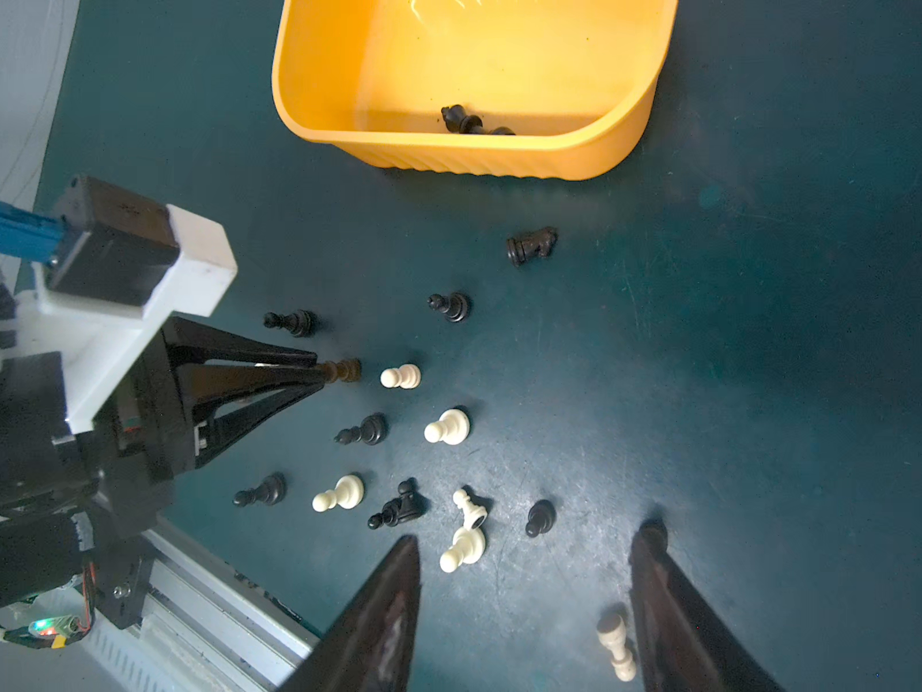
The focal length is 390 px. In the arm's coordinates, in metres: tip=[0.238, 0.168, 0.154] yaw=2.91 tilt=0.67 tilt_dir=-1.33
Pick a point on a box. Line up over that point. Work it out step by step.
Box: pixel (492, 154)
Going straight down, the gripper lands at: (597, 463)
Offset right in the picture ≈ -0.046 m
Offset up in the picture ≈ 0.159 m
Picture right, in the arm's axes = (cos(yaw), sin(yaw)) = (cos(2.91), sin(2.91)) = (-0.973, 0.230)
Picture up, in the arm's axes = (-sin(yaw), cos(yaw)) = (-0.230, -0.973)
Move = offset right × picture right + offset up × picture up = -0.046 × (-0.973, 0.230) + 0.159 × (-0.230, -0.973) = (0.008, -0.165) m
Target = tip + move = (0.238, 0.168) + (0.008, -0.165) = (0.246, 0.003) m
Length of the move = √(0.008² + (-0.165)²) = 0.165 m
Lined up before moving (within 0.02 m)? 0.165 ≥ 0.02, so no
